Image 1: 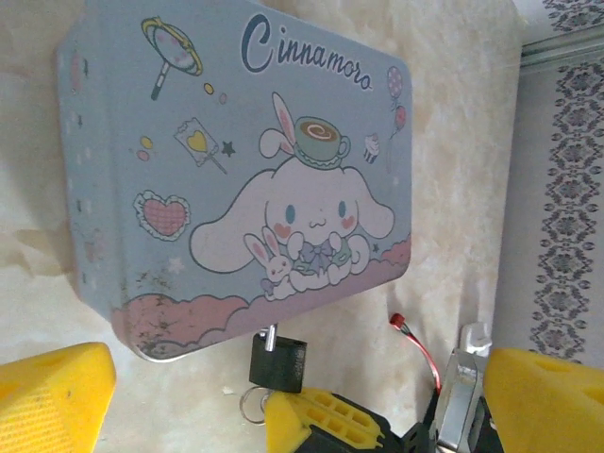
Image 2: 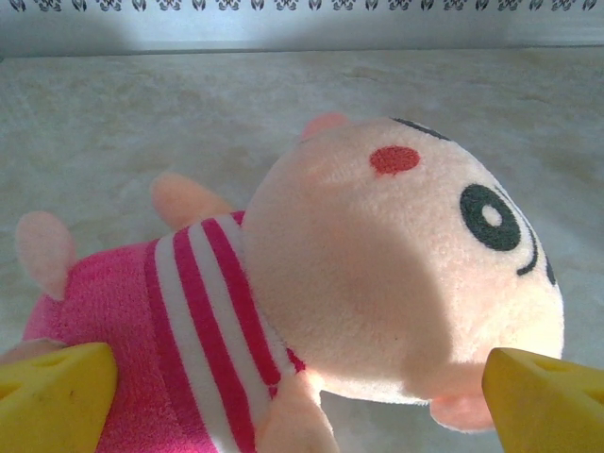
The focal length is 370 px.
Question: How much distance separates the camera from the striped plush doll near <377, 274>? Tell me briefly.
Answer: 10.0 cm or so.

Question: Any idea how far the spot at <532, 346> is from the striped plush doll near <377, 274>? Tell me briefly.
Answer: Close to 4.9 cm.

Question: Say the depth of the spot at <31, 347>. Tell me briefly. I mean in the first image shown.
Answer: Depth: 16.1 cm.

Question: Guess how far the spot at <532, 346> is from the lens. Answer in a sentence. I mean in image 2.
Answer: The camera is 10.3 cm from the spot at <532, 346>.

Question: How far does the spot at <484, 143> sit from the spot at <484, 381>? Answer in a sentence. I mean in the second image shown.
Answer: That's roughly 23.9 cm.

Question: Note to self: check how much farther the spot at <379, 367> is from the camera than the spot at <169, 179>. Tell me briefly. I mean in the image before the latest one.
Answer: 23.4 cm behind.

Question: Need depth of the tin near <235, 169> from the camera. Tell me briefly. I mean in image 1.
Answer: Around 14.1 cm.

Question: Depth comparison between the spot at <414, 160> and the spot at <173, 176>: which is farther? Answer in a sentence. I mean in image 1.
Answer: The farther one is the spot at <414, 160>.

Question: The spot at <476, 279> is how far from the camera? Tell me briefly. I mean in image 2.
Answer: Estimated at 10.0 cm.

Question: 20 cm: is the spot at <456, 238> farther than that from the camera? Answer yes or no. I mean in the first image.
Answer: yes

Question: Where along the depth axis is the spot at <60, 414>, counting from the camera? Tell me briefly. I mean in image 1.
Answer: Close to 7.5 cm.

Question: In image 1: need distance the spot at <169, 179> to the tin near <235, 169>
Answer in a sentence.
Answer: That's roughly 2.7 cm.

